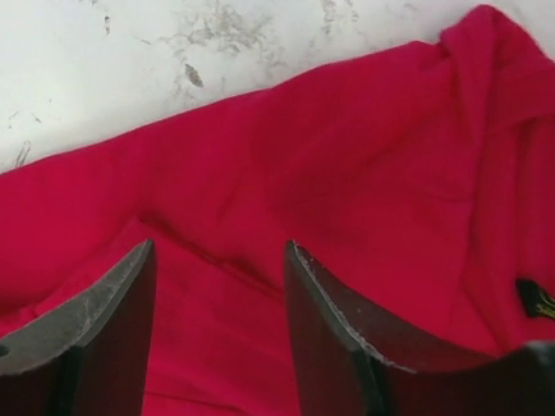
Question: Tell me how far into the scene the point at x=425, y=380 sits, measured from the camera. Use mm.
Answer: 48 mm, roughly.

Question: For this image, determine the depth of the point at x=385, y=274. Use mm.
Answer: The camera is 220 mm from the point at x=385, y=274.

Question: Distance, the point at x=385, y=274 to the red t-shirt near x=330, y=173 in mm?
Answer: It comes to 49 mm.

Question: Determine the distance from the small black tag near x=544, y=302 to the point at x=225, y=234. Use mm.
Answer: I'd say 132 mm.

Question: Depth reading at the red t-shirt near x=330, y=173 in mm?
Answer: I'd say 218 mm.

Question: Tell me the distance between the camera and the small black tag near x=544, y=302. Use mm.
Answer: 207 mm from the camera.

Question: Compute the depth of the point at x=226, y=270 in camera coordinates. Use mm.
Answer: Roughly 227 mm from the viewpoint.

